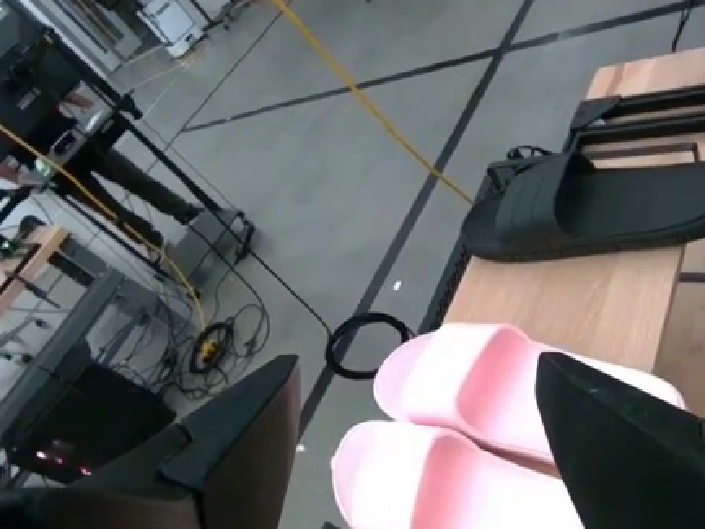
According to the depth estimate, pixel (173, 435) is 7 centimeters from the camera.
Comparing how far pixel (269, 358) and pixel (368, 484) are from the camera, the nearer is pixel (368, 484).
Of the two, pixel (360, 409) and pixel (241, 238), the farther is pixel (241, 238).
